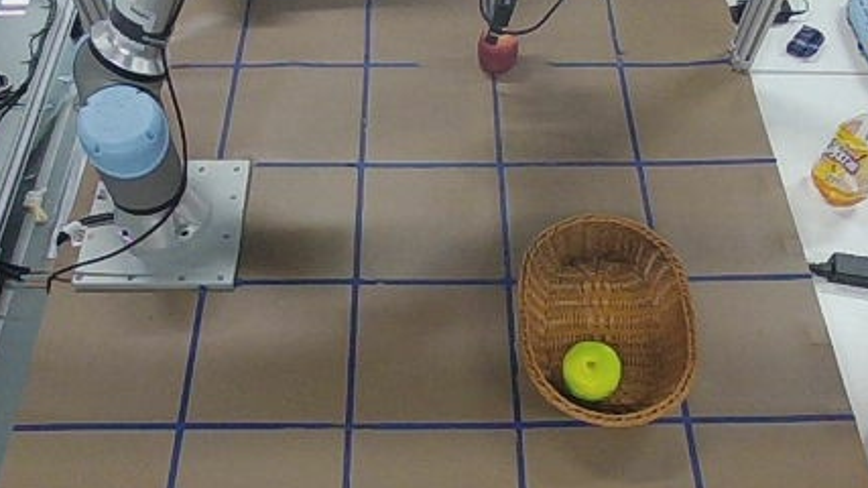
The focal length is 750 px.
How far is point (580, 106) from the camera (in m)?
1.363
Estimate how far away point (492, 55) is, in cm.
138.0
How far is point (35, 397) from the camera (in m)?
1.085
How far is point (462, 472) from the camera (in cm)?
102.9
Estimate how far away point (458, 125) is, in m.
1.346
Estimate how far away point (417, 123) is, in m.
1.345
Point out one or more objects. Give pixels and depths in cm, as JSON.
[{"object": "green apple", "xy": [592, 371], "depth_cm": 100.8}, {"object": "orange juice bottle", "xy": [860, 147], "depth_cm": 126.4}, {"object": "dark blue checkered pouch", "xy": [806, 41], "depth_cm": 152.0}, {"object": "black power adapter", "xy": [864, 271], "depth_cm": 125.4}]
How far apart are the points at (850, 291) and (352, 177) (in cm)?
86.0
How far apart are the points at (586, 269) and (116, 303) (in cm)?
72.9
